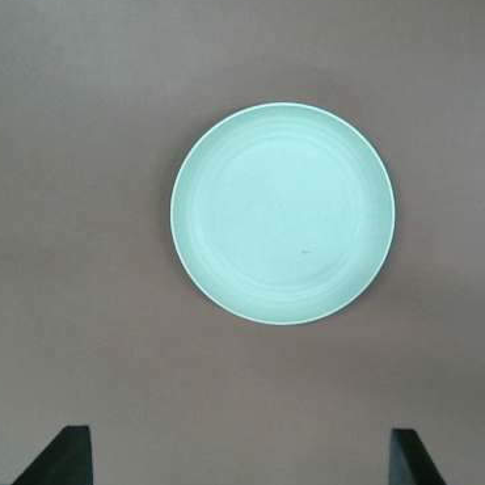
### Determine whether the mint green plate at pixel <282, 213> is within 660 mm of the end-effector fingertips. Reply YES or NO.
YES

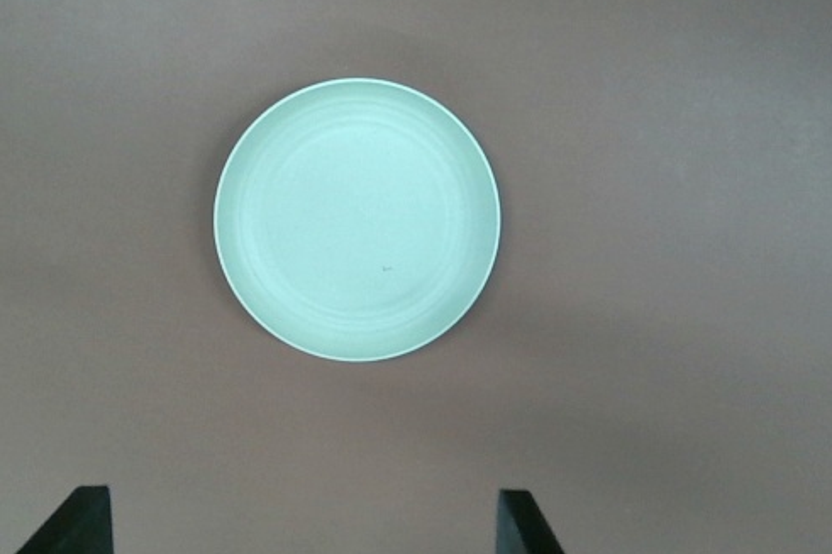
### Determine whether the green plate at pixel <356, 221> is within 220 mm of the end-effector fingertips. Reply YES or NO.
NO

